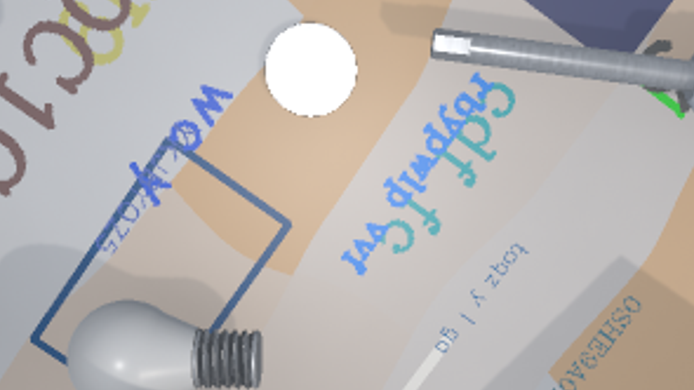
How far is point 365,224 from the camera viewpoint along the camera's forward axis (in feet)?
0.874

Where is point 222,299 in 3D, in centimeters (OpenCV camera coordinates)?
(-3.6, 3.1, 27.0)

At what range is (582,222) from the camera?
0.264 meters

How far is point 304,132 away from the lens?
0.265 m

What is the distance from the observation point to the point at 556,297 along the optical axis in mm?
266

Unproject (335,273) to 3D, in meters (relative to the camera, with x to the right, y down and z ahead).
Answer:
(-0.003, 0.023, 0.268)

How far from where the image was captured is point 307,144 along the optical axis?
265 millimetres

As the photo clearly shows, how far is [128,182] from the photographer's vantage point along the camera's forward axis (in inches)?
10.55

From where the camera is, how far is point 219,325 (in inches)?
10.67

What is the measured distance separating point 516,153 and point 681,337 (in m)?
0.073

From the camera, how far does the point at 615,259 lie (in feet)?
0.868
